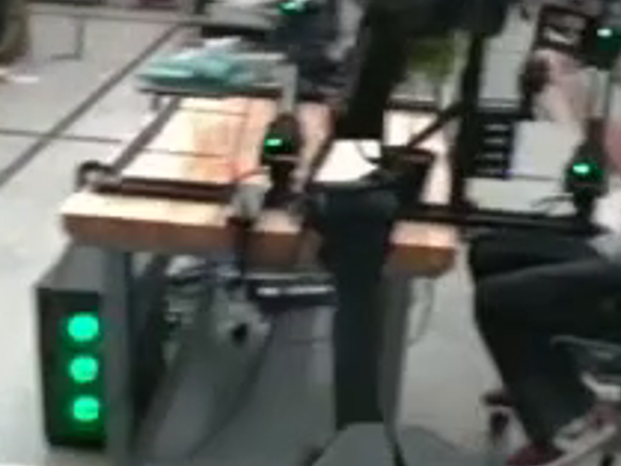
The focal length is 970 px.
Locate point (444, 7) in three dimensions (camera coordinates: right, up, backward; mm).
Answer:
(76, 127, -556)

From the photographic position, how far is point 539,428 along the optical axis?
2462 millimetres

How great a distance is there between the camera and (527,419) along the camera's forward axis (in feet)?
8.111

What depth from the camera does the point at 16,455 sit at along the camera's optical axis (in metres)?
2.568

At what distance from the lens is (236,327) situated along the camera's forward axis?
9.757ft

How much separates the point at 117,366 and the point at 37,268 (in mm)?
1506

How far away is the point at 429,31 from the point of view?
0.568 metres

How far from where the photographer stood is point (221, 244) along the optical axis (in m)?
1.896

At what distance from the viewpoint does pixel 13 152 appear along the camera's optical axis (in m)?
4.965

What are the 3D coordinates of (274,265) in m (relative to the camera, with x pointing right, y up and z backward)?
(-0.070, -0.067, -1.891)

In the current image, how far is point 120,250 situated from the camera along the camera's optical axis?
210.3cm

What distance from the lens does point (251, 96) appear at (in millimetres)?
2377

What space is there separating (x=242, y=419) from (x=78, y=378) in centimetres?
43.7

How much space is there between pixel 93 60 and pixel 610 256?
16.228ft

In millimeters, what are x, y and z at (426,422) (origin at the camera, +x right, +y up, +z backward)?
(339, -559, -2788)
